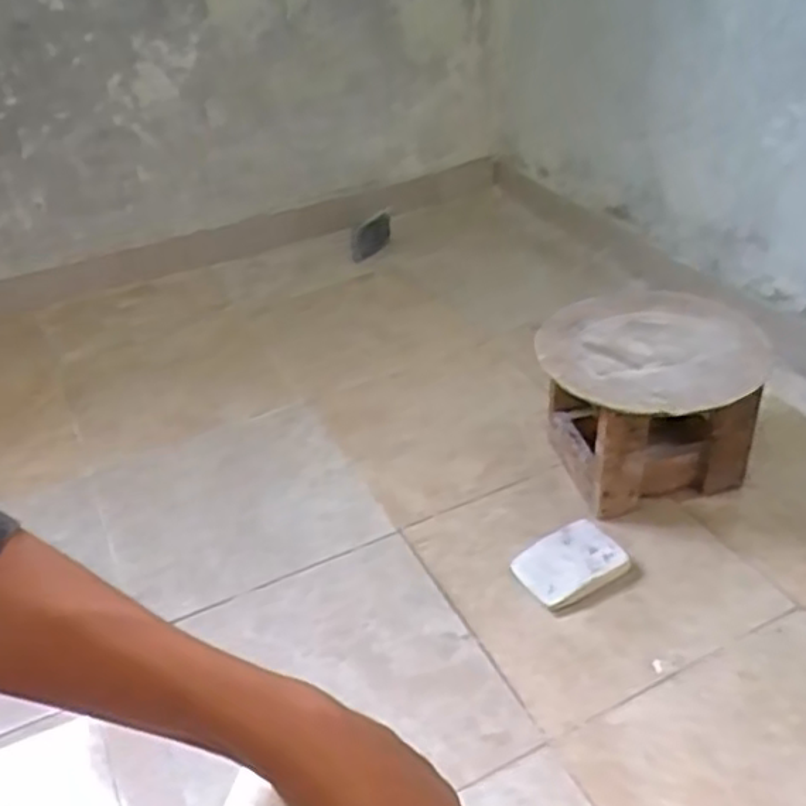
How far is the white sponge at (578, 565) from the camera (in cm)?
86.9
